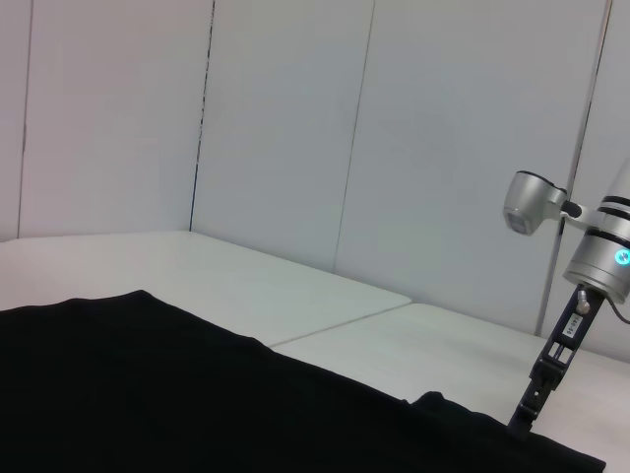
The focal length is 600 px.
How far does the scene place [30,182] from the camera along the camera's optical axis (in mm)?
1024

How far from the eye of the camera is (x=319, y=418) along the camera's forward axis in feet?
1.763

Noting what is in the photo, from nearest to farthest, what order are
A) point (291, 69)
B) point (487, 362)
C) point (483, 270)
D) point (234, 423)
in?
point (234, 423)
point (487, 362)
point (483, 270)
point (291, 69)

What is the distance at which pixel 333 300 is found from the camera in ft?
3.128

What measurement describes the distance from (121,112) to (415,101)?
542 mm

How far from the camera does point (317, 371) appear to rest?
63.0 cm

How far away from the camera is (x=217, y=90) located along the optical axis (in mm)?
1248

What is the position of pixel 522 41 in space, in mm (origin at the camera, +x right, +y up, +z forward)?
(326, 302, 921)

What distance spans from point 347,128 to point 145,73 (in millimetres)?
403

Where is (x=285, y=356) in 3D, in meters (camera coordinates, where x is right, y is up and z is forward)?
(-0.025, -0.129, 0.666)

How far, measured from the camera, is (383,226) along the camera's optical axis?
1071 mm

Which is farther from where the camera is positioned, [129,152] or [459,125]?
[129,152]

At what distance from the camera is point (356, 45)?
3.523 feet

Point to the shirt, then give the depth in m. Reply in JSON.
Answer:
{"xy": [148, 394], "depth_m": 0.538}

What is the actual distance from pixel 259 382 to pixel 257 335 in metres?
0.149

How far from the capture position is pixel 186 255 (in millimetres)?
1092

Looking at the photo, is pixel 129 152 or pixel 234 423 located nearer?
pixel 234 423

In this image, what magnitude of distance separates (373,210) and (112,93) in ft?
1.717
